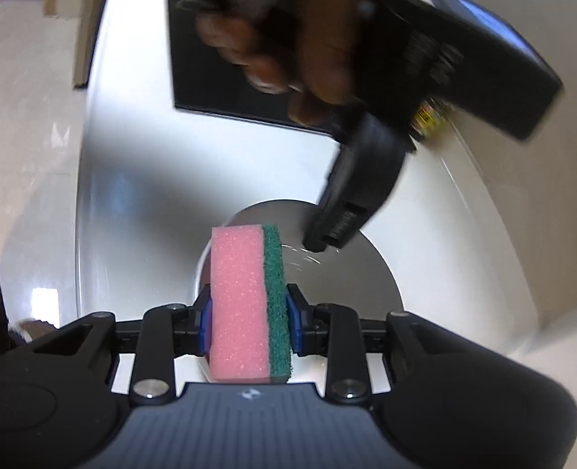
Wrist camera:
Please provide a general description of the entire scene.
A black gripper with blue fingertips holds a pink and green sponge above a white surface. A dark round object lies on the surface behind the sponge. Another black device, with a hand beside it, extends into view from above.
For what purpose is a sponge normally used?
Cleaning or scrubbing surfaces.
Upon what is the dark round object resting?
On the white surface.
How far off is the sponge located at (247, 303) from whoever took this picture, in centimeters? No need to be exact. Leave out the unit.
12
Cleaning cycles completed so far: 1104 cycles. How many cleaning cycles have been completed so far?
1104 cycles.
